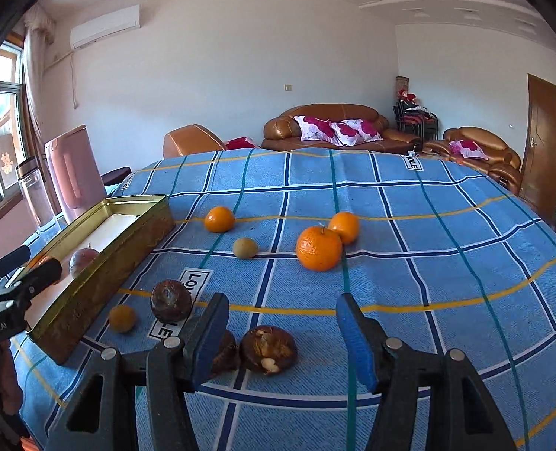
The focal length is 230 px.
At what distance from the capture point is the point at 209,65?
201.2cm

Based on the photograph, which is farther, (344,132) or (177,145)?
(344,132)

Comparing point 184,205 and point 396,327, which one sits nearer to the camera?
point 396,327

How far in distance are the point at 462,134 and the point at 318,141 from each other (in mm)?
2451

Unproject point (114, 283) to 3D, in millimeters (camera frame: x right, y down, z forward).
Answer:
(-194, 65, 213)

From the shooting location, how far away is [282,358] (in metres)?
0.131

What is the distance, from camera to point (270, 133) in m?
2.504

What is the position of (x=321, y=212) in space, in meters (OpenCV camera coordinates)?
(0.062, -0.018, 0.322)

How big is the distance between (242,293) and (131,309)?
0.369ft

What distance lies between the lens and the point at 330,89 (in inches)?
110.83

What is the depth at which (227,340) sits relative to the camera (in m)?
0.135

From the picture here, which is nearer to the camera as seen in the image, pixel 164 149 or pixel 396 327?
pixel 396 327

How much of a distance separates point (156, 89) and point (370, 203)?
2.536 meters

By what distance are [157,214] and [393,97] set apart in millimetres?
4586

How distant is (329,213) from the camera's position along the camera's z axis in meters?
0.318

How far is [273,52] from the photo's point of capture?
224.0 centimetres

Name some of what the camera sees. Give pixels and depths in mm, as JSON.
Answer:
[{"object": "cloth", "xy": [427, 243], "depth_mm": 238}]

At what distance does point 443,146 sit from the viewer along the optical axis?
236.8cm
